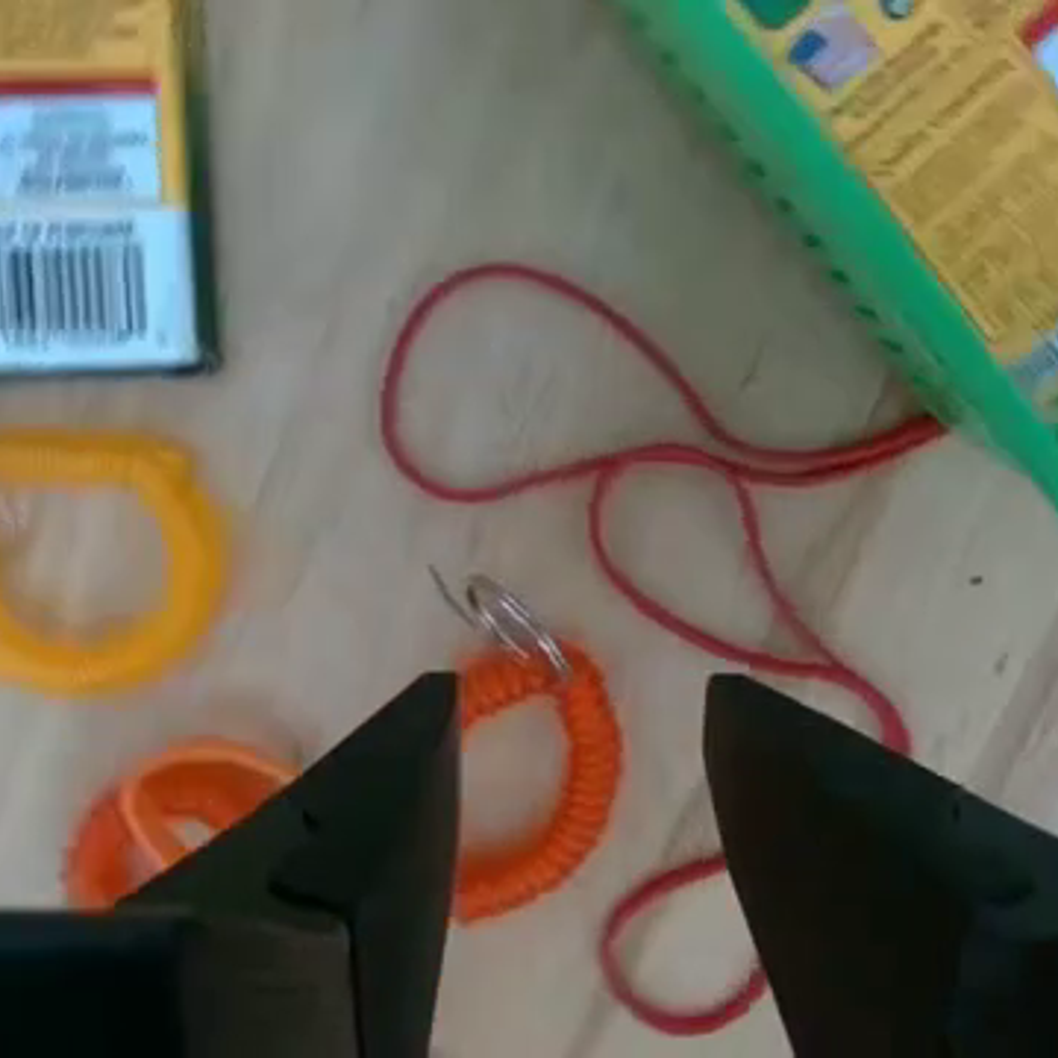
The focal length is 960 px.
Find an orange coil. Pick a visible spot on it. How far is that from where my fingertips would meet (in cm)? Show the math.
Where the fingertips would meet: pixel (587, 706), depth ~ 11.0 cm
Orange coil: pixel (207, 783), depth ~ 17.3 cm
Forward = object depth - fingertip depth = 17.3 - 11.0 = 6.3 cm
Right of the fingertips ~ -6.3 cm
Down from the fingertips ~ 2.5 cm
Distance = sqrt(forward**2 + right**2 + down**2) = sqrt(6.3**2 + (-6.3)**2 + 2.5**2) = 9.3 cm
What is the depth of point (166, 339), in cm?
14.9
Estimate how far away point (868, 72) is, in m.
0.129
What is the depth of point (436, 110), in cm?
15.5
